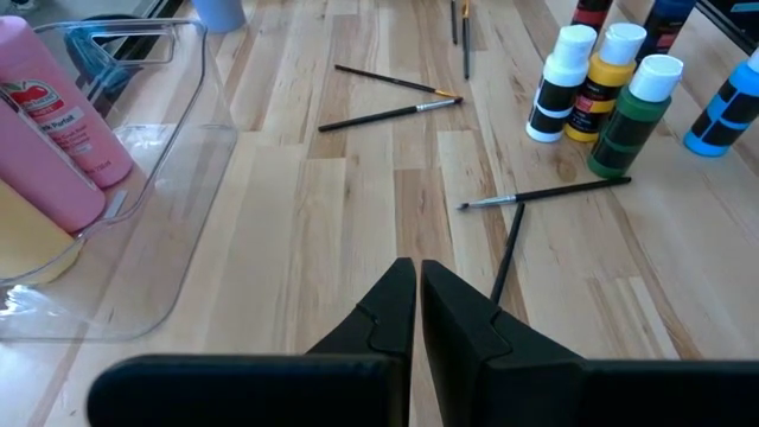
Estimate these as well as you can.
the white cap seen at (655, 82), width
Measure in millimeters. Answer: 28 millimeters
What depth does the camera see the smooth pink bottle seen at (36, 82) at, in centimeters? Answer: 27 centimeters
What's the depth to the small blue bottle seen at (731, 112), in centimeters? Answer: 31 centimeters
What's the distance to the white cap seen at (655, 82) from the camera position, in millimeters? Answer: 262 millimeters
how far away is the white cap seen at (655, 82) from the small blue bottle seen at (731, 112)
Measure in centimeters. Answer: 10 centimeters
